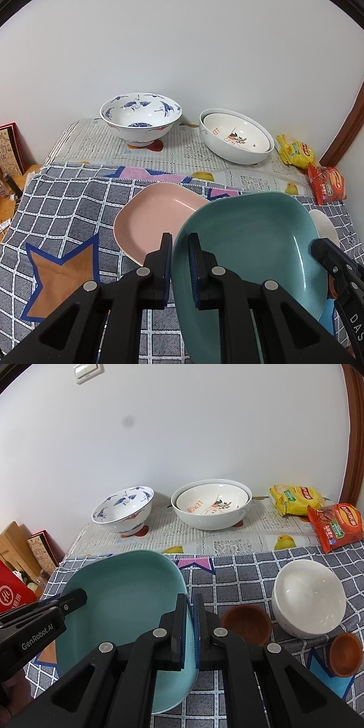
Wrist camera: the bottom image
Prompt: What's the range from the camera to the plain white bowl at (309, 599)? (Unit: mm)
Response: It's roughly 208 millimetres from the lens.

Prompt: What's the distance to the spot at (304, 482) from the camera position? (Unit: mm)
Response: Approximately 439 millimetres.

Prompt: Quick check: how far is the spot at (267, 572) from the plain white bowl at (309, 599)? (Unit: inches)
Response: Estimated: 3.8 inches.

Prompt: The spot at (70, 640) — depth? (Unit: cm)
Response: Maybe 12.2 centimetres.

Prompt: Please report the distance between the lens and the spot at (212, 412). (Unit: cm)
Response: 35.0 centimetres or so.

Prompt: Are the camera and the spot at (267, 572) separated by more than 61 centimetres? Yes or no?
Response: No.

